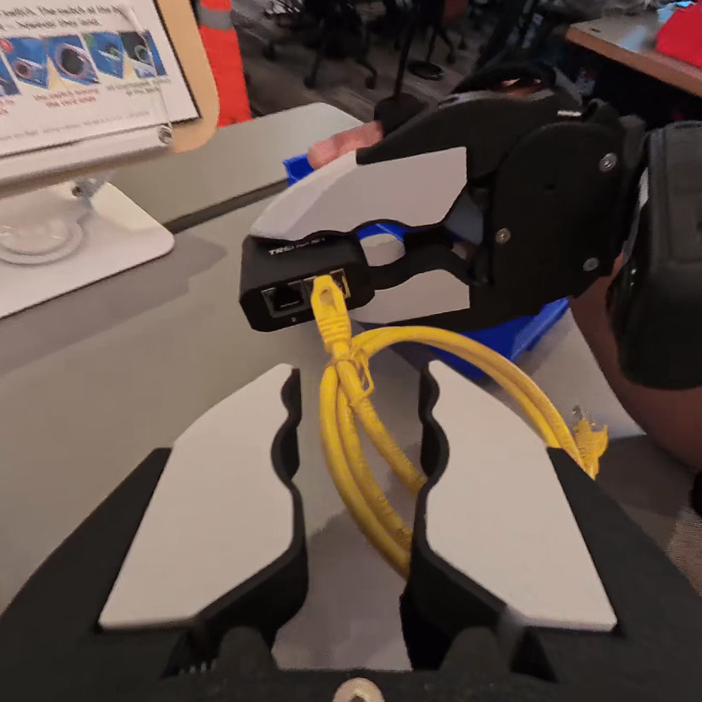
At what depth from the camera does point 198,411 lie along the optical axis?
373 millimetres

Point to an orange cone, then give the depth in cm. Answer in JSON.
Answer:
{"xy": [220, 21], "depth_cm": 177.8}

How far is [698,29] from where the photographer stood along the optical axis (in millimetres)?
1368

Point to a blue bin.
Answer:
(523, 330)

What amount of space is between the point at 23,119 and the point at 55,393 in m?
0.201

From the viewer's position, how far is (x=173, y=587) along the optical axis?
2.46 inches

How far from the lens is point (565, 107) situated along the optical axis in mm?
183

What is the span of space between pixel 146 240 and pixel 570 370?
1.584 ft

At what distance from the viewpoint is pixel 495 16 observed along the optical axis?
14.141 ft

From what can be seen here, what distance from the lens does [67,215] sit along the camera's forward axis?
51.0 cm

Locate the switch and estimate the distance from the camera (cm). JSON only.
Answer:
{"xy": [300, 284], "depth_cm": 17.6}

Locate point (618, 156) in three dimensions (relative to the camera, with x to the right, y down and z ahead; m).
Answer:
(0.097, -0.068, 0.167)

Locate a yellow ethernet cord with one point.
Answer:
(351,421)

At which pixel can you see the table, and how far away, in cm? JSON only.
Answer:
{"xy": [9, 387], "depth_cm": 36.3}

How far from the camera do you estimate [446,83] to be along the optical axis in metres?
3.176

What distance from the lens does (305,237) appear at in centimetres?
19.1

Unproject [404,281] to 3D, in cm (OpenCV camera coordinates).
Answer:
(2.4, -2.8, 19.9)
